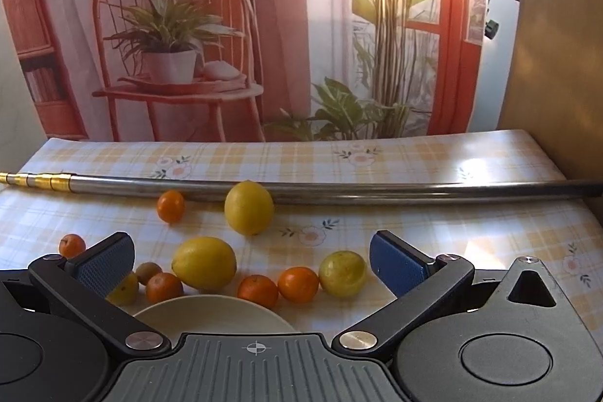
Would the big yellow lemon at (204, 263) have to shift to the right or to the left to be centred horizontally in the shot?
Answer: right
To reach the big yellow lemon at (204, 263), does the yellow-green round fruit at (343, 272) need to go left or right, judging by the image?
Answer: left
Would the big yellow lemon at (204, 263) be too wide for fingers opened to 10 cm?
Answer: No
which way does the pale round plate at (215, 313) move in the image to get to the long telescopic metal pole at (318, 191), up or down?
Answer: up
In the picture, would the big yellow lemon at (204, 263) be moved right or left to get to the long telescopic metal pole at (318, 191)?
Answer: right
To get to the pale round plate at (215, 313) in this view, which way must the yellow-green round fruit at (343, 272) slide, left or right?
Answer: left
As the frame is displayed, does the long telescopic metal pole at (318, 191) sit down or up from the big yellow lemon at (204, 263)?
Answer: up
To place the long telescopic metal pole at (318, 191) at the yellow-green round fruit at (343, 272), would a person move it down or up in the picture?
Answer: down
